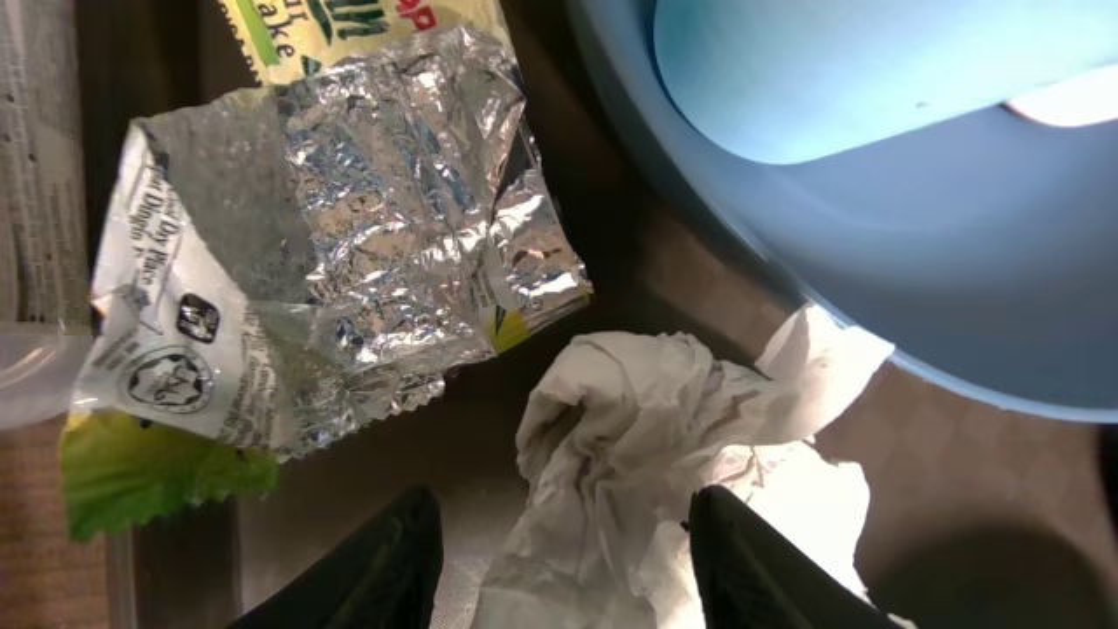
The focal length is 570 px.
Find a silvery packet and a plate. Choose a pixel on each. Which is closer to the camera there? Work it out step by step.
Silvery packet: at (365, 228), depth ≈ 11.3 cm
Plate: at (909, 262), depth ≈ 13.8 cm
Comparison: 11.3 < 13.8
Closer: silvery packet
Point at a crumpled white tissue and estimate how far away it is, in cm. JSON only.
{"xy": [655, 435], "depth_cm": 9.3}
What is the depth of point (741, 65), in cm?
9.7
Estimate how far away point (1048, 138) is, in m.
0.148
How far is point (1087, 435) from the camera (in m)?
0.153
